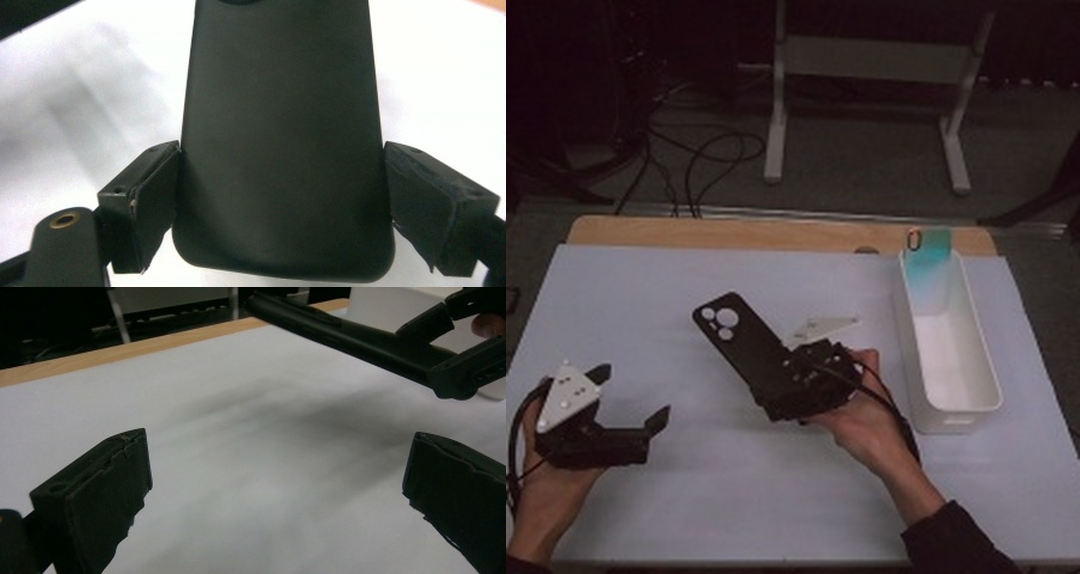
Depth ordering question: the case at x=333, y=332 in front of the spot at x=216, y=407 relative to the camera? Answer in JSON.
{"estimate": true}
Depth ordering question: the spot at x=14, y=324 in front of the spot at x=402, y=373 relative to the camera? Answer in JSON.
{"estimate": false}
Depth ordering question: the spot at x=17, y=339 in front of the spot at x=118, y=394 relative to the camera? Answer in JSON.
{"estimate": false}
